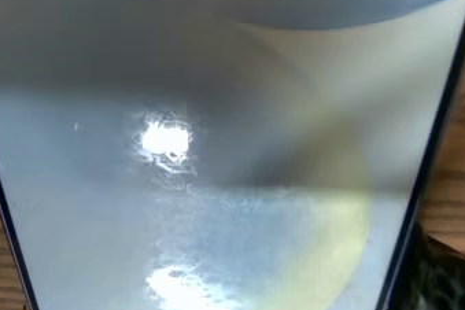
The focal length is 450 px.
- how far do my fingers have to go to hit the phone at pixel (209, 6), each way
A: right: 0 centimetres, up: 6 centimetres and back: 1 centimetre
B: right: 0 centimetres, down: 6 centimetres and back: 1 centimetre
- A
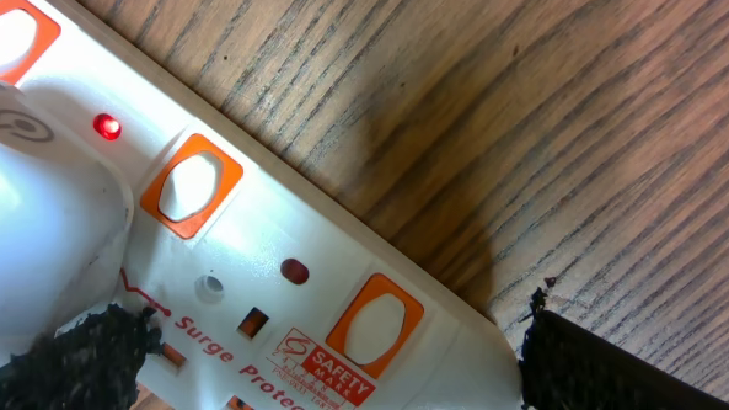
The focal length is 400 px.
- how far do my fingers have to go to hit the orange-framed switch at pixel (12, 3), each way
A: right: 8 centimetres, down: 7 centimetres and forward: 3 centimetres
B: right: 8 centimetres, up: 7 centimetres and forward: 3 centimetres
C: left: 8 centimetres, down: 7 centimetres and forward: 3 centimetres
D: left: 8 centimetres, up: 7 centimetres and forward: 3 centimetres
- D
